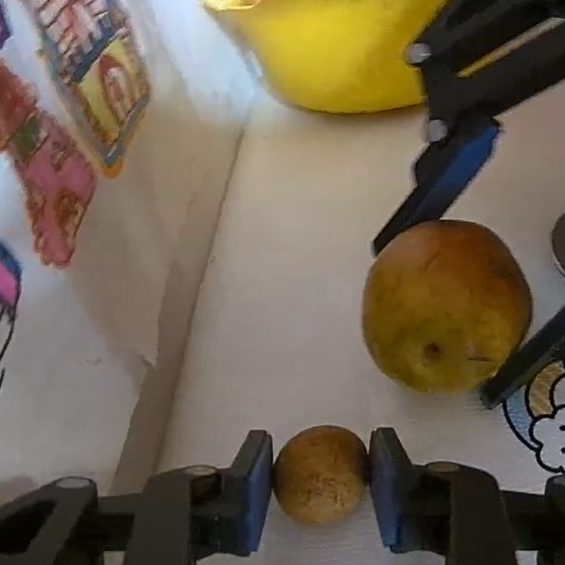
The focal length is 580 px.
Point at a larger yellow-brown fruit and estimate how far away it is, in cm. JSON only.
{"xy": [445, 305], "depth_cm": 14.9}
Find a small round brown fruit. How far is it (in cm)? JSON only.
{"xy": [321, 474], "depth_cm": 14.4}
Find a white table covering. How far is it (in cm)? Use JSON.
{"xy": [315, 248], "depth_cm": 26.8}
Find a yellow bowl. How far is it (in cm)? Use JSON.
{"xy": [353, 37], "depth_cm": 30.8}
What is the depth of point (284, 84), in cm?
36.5
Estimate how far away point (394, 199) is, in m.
0.28
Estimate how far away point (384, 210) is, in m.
0.28
